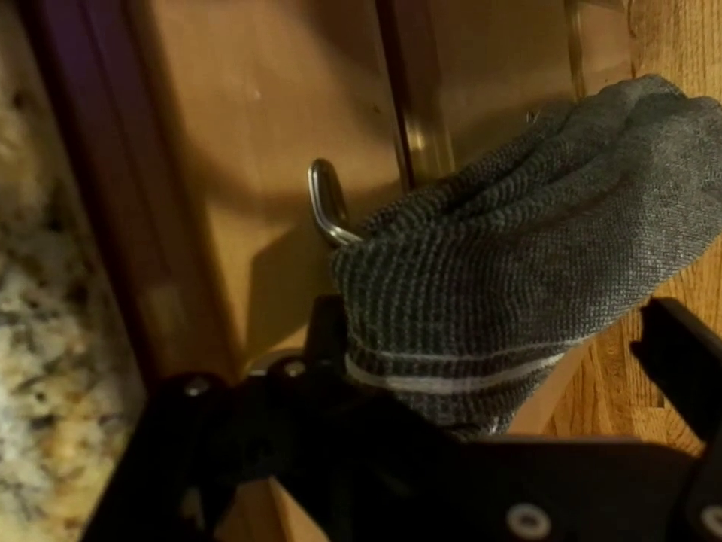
pixel (602,83) distance from lens:
585 millimetres
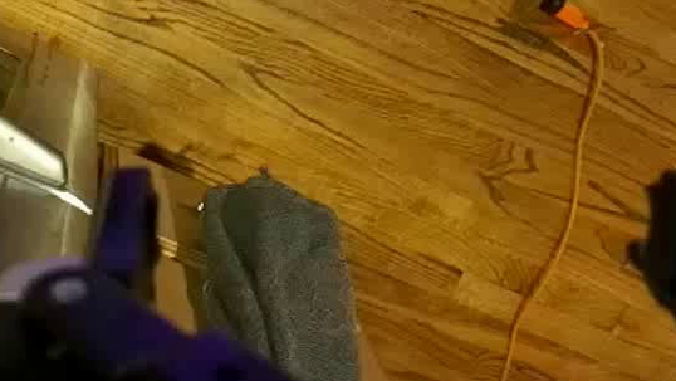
pixel (564,122) distance from lens:
1575 millimetres
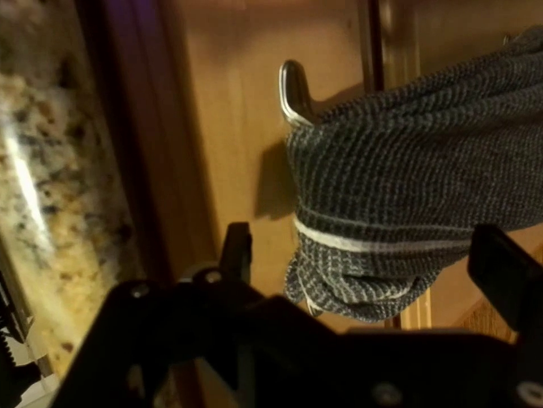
pixel (18,26) distance from lens:
107 millimetres
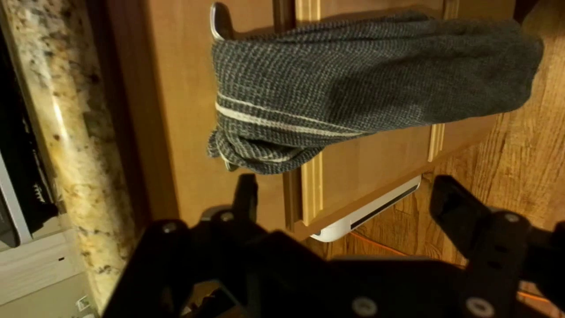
the grey towel located at (375,79) distance from lens:
283 millimetres
